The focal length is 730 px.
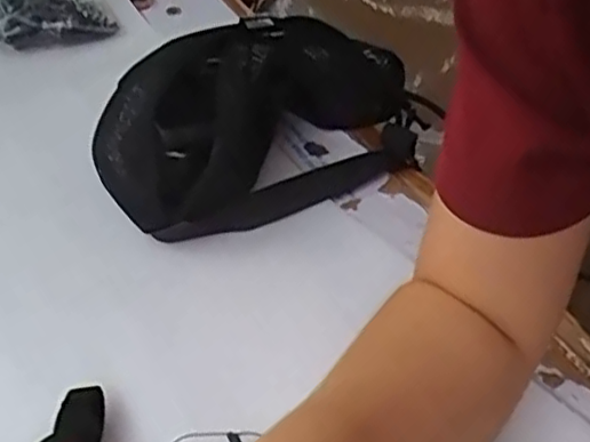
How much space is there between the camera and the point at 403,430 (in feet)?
0.898

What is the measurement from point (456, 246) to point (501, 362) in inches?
2.31

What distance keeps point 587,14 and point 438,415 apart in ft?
0.527

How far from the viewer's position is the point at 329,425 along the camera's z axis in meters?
0.250

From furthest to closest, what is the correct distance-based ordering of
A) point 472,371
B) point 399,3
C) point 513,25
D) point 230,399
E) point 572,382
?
point 399,3 → point 230,399 → point 572,382 → point 472,371 → point 513,25

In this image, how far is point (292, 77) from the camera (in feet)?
1.843

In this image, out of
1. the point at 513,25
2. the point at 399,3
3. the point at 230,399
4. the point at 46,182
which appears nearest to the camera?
the point at 513,25

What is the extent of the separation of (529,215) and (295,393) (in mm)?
245

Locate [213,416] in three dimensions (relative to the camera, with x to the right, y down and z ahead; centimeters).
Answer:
(-5.3, 12.8, 47.7)

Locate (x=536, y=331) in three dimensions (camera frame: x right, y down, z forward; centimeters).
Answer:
(11.4, 5.2, 34.7)

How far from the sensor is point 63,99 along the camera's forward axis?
76.8 cm

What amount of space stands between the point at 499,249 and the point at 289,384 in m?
0.206

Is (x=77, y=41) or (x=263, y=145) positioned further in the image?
(x=77, y=41)

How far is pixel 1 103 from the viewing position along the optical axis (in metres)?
0.714

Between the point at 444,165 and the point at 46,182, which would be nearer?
the point at 444,165

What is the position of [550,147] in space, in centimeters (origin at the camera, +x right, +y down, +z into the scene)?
(10.0, -2.9, 28.9)

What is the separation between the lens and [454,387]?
307mm

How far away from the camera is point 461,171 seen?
1.067 feet

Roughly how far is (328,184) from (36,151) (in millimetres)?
418

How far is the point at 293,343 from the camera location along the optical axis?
50.2 cm

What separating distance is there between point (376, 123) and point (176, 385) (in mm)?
273

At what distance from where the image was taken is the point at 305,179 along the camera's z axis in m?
0.520

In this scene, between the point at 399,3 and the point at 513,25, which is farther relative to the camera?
the point at 399,3
